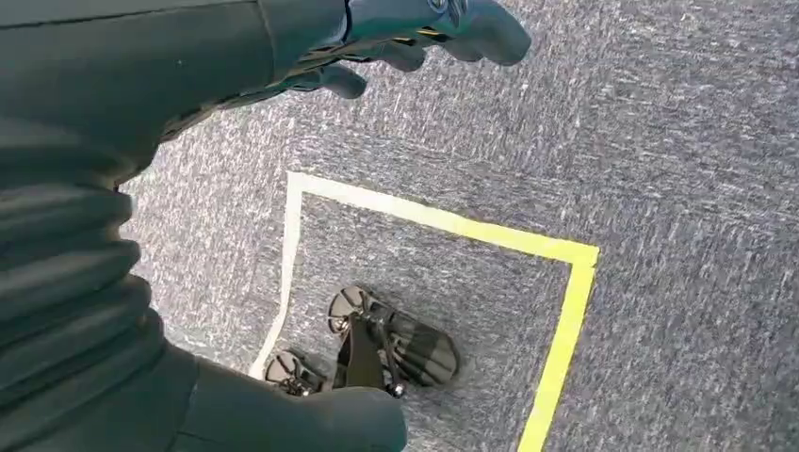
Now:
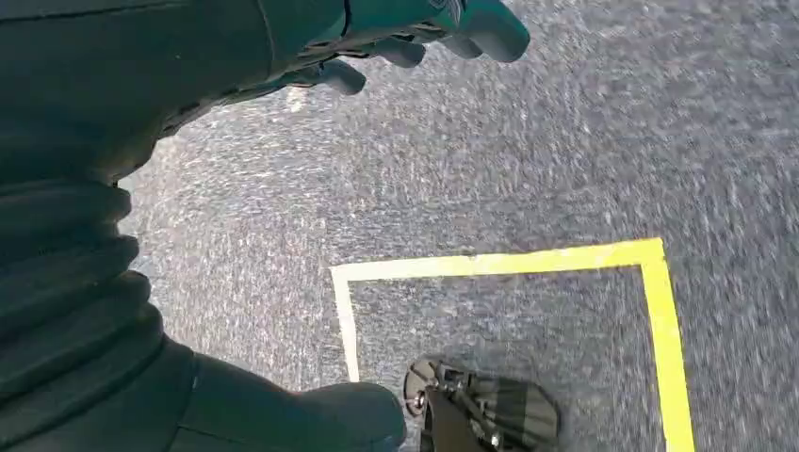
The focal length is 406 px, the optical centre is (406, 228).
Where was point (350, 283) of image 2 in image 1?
[304, 194]
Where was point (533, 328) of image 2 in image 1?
[462, 288]
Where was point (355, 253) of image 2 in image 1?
[317, 166]
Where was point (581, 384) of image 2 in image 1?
[485, 346]
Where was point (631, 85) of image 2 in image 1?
[635, 94]
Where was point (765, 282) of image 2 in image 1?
[662, 310]
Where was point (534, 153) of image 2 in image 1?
[521, 127]
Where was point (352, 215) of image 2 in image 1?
[324, 126]
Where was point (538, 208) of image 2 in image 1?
[505, 183]
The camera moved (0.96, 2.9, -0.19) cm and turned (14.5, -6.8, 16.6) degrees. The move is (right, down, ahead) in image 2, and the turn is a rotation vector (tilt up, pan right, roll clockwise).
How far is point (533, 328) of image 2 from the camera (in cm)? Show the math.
In image 1: (462, 288)
Lens distortion: small
Without the rotation = (462, 288) rotated by (-14.5, 6.8, -16.6) degrees = (550, 373)
Disparity in y = 373 - 328 = 45 px
Pixels from centre = 373 - 228 = 145 px
Depth = (focal length × move down - pixels from centre × move ahead) / disparity = (406 × 2.9 - 145 × (-0.19)) / 45 = (1177.4 - (-27.55)) / 45 = 1204.95 / 45 = 26.8 cm
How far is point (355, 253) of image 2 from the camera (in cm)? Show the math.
In image 1: (317, 166)
Lens distortion: small
Without the rotation = (317, 166) rotated by (-14.5, 6.8, -16.6) degrees = (367, 289)
Disparity in y = 289 - 253 = 36 px
Pixels from centre = 289 - 228 = 61 px
Depth = (focal length × move down - pixels from centre × move ahead) / disparity = (406 × 2.9 - 61 × (-0.19)) / 36 = (1177.4 - (-11.59)) / 36 = 1188.99 / 36 = 33.0 cm
